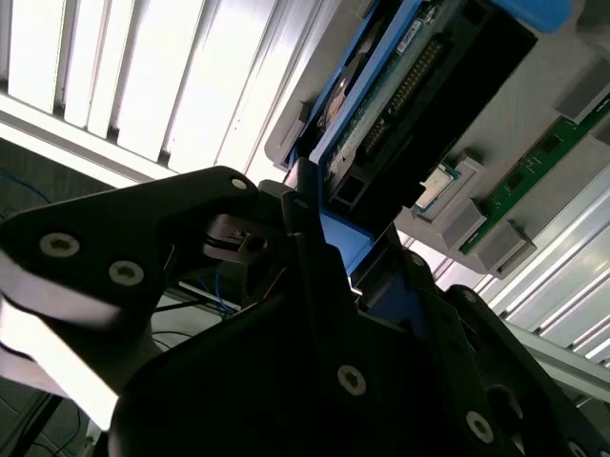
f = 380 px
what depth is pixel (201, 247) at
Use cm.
10.4cm.

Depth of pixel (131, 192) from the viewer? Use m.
0.088m.

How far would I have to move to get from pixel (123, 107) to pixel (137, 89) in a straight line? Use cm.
1.8cm.

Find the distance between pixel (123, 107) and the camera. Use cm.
26.4cm.

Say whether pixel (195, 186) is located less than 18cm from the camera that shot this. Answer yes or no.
Yes.

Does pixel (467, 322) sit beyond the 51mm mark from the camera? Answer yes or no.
Yes.

